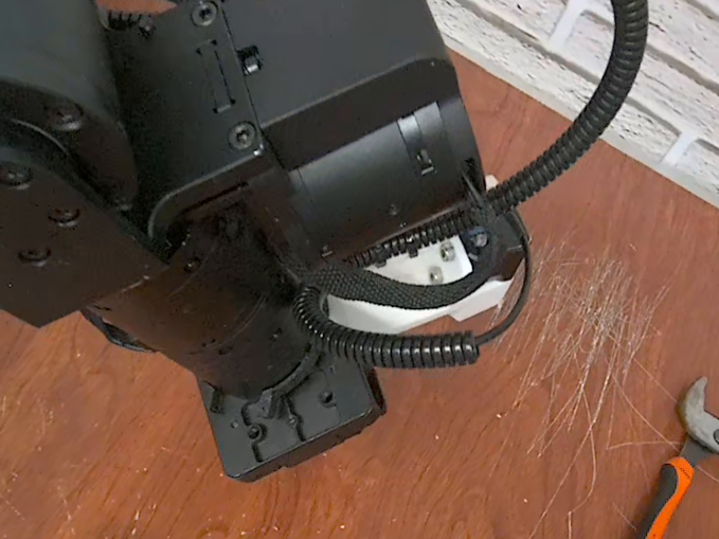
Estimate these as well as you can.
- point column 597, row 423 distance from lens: 47.0 cm.
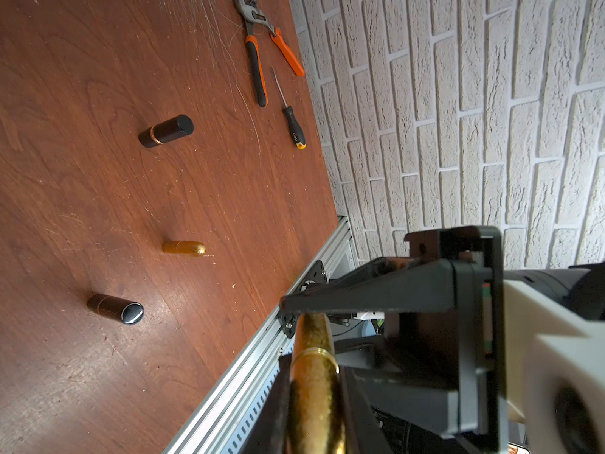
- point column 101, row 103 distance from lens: 29.8 cm.
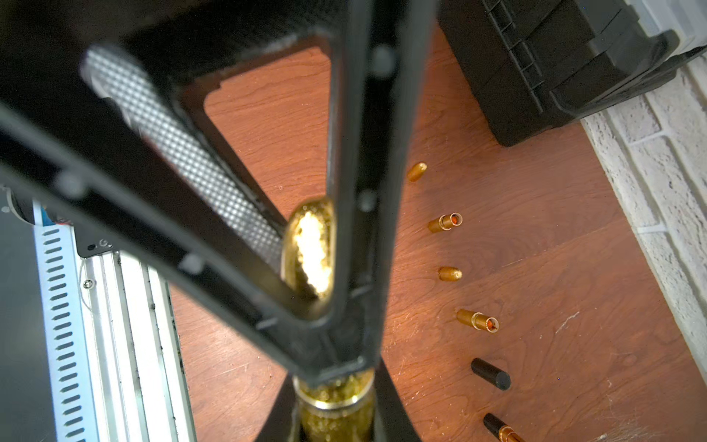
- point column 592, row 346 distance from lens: 36.7 cm.
